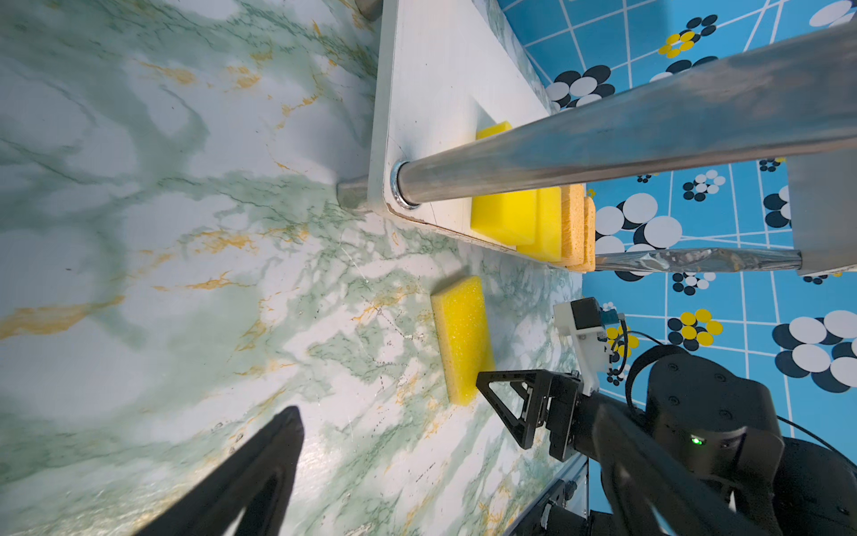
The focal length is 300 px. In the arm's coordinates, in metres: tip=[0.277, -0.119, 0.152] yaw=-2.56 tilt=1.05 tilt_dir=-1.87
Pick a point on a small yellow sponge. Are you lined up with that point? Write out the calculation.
Small yellow sponge: at (456, 304)
Where the gripper would land, going straight down: (252, 359)
Error right in the picture ~ 0.189 m
Error up in the picture ~ 0.022 m
Picture right, in the arm's axes = (cos(yaw), sin(yaw)) = (cos(-2.56), sin(-2.56)) = (-0.836, -0.549)
Picture up, in the arm's axes = (-sin(yaw), cos(yaw)) = (0.549, -0.836)
Move = error right * picture right + error up * picture up = 0.189 * (-0.836, -0.549) + 0.022 * (0.549, -0.836) = (-0.146, -0.122) m
Target = tip + move = (0.277, -0.119) + (-0.146, -0.122) = (0.131, -0.241) m
Distance to move = sqrt((-0.146)**2 + (-0.122)**2) = 0.190 m
Lined up (within 0.02 m)? 0.190 >= 0.02, so no
